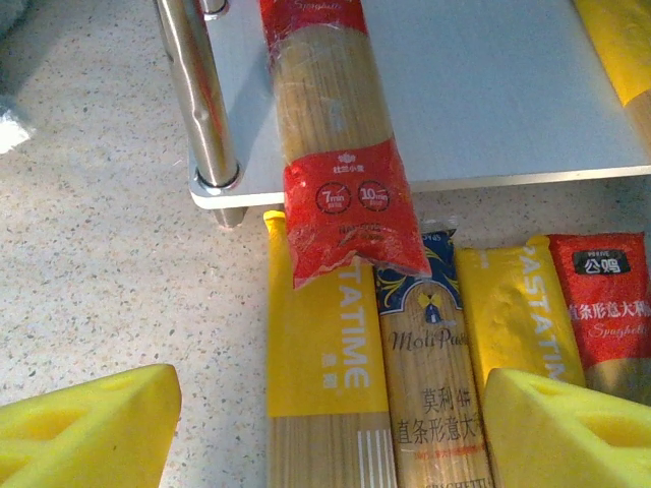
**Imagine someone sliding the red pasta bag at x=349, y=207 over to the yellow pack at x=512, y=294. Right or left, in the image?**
right

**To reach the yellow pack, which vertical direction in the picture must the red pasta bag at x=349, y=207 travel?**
down

